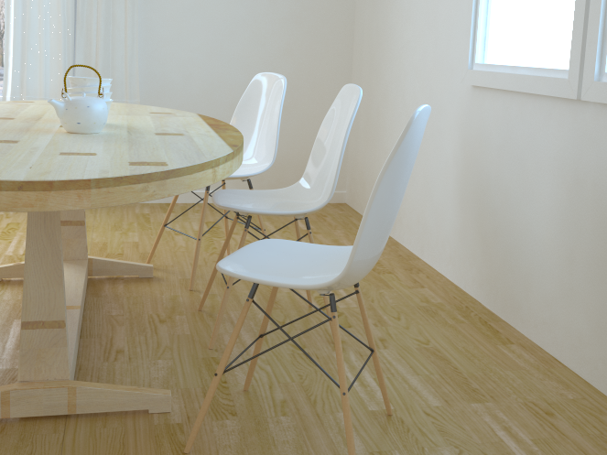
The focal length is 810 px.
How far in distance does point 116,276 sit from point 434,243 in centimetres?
148

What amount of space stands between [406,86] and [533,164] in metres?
1.44

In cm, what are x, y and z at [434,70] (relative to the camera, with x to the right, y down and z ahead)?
(63, -76, 386)

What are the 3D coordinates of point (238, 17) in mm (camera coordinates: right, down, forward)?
(-408, -1314, 5013)

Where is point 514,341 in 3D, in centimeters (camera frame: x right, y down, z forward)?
(77, 42, 297)

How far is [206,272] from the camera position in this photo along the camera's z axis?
3686mm

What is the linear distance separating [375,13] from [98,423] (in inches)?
128

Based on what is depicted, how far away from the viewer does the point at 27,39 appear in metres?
4.67

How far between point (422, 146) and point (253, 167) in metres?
0.92

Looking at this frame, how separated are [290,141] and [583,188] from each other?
286 cm

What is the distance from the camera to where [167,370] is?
2600 millimetres

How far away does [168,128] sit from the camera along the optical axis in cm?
276

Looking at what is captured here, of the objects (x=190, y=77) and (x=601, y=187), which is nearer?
(x=601, y=187)

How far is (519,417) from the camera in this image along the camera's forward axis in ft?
7.75

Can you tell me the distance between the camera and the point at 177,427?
7.32ft

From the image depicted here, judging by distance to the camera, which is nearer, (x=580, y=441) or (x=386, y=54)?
(x=580, y=441)

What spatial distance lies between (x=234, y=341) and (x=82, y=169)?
57cm

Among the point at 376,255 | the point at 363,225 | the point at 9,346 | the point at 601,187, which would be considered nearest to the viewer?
the point at 363,225

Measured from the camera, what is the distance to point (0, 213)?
4671mm

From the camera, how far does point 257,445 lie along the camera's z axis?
2.15 m

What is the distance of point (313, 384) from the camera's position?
8.33 feet

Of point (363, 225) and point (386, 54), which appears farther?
point (386, 54)

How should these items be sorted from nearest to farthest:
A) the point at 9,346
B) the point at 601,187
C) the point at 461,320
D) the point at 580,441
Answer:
1. the point at 580,441
2. the point at 601,187
3. the point at 9,346
4. the point at 461,320
